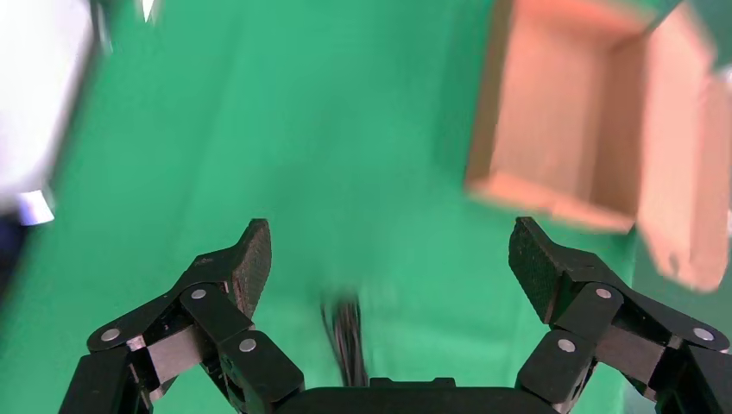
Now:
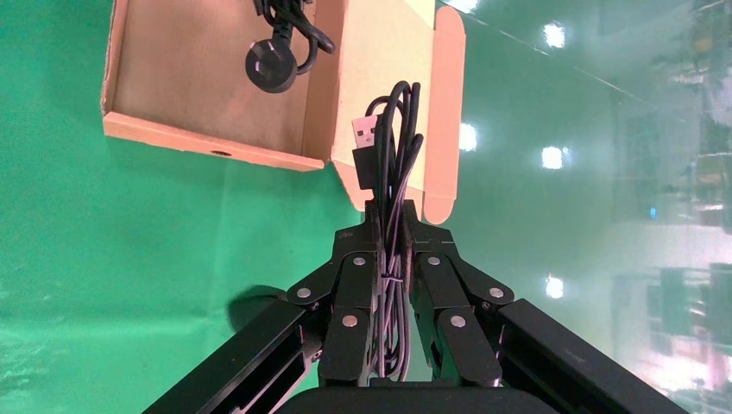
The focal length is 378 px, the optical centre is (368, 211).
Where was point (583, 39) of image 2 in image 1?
out of view
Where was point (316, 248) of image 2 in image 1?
hidden
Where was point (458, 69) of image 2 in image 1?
out of view
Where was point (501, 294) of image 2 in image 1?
on the gripper
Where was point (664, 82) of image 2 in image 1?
out of view
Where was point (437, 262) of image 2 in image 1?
on the gripper
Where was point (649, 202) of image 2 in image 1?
out of view
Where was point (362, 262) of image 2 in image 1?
on the gripper
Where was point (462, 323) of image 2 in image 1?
on the gripper
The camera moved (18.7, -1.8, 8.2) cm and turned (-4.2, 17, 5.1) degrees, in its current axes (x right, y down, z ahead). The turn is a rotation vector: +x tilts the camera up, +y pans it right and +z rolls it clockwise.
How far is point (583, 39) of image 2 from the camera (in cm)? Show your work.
Match in image 1: out of view, so can't triangulate
Depth: about 72.4 cm
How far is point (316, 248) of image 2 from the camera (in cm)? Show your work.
Match in image 1: hidden, so can't triangulate
Depth: about 39.4 cm
